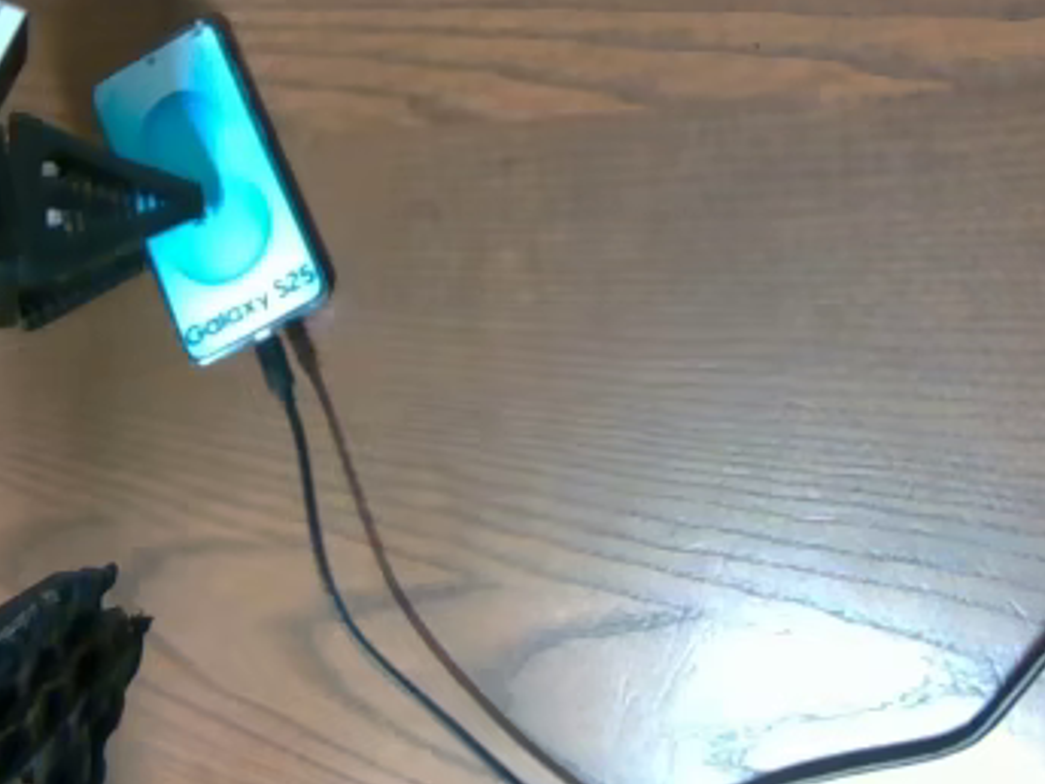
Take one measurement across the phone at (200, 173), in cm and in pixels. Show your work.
True size ≈ 14.2 cm
Edges: (151, 55), (268, 333)
Size in pixels = √((268 - 151)² + (333 - 55)²) = 302 px
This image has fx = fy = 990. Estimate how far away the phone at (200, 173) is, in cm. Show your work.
Depth = focal length · true size / size in pixels = 990 · 14.2 / 302 = 46.5 cm
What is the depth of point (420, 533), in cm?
39.9
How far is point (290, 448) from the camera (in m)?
0.431
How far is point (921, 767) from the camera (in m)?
0.311
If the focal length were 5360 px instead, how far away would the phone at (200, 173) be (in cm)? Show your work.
Depth = focal length · true size / size in pixels = 5360 · 14.2 / 302 = 252.0 cm
